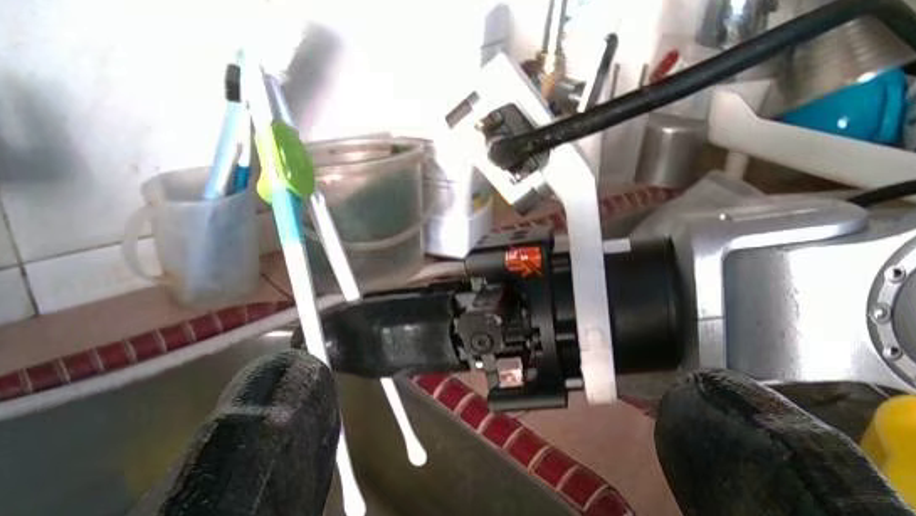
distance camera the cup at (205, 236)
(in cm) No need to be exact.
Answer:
The camera is 43cm from the cup at (205, 236).
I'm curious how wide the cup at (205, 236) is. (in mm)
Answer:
About 95mm, judging by the image.
